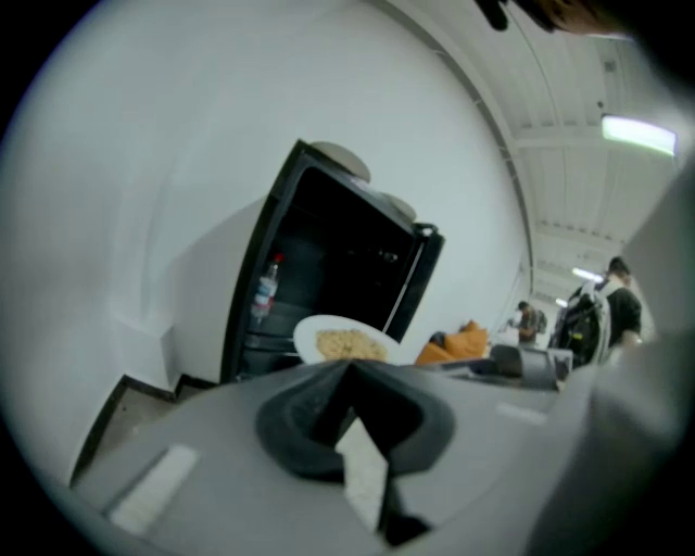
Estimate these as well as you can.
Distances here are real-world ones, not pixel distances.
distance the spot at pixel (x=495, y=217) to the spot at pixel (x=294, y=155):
201.5 centimeters
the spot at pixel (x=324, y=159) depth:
25.3 centimeters
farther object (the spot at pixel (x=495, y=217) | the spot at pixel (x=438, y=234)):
the spot at pixel (x=495, y=217)
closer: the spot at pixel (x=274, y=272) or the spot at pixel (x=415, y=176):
the spot at pixel (x=274, y=272)
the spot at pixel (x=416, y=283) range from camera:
39.4 centimeters
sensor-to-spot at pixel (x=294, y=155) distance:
23.0 centimeters
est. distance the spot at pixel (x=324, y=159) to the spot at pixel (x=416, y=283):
34.3 centimeters
